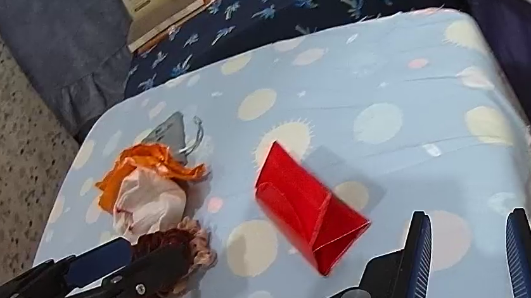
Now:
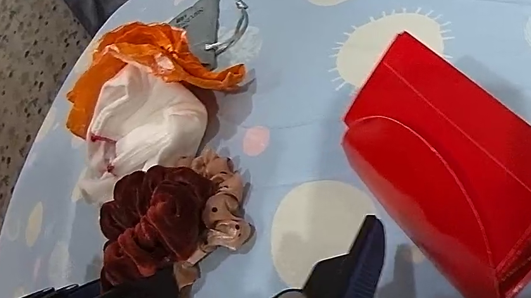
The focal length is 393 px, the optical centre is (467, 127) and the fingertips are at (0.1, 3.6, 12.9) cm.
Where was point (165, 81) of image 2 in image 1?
[161, 178]
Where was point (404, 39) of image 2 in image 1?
[275, 146]
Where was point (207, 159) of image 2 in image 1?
[186, 222]
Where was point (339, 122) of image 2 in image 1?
[253, 188]
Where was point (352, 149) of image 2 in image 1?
[261, 201]
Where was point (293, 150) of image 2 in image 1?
[233, 208]
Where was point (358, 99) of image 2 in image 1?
[260, 177]
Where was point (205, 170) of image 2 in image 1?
[186, 227]
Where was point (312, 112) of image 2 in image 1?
[241, 187]
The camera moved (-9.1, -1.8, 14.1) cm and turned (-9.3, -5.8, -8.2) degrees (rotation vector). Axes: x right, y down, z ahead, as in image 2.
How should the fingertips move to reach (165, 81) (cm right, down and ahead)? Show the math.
In image 1: (161, 178)
Lens distortion: too large to triangulate
Depth ≈ 15.3 cm
Right of the camera ≈ -15.2 cm
Down from the camera ≈ -2.3 cm
Offset = (right, down, depth) - fingertips = (-15.2, -2.3, 15.3) - (0.1, 3.6, 12.9) = (-15.3, -5.9, 2.4) cm
Between the fingers? no
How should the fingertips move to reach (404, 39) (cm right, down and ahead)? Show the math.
In image 1: (275, 146)
Lens distortion: too large to triangulate
Depth ≈ 13.9 cm
Right of the camera = (x - centre x) * depth / focal length = (404 - 467) * 13.9 / 393 = -2.2 cm
Down from the camera = (y - centre y) * depth / focal length = (39 - 127) * 13.9 / 393 = -3.1 cm
Offset = (right, down, depth) - fingertips = (-2.2, -3.1, 13.9) - (0.1, 3.6, 12.9) = (-2.3, -6.7, 1.0) cm
Between the fingers? no
